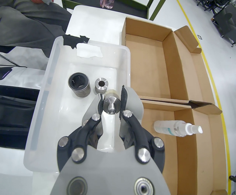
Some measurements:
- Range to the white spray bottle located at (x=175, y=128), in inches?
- Around 8.4in
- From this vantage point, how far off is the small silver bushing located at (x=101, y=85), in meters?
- Around 0.267m
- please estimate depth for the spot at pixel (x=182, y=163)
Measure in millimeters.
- Around 260mm
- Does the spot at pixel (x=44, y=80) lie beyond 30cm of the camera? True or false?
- False
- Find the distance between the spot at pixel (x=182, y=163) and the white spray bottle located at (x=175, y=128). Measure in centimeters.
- Around 16.0cm
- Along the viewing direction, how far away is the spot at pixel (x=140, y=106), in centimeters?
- Around 10.0cm
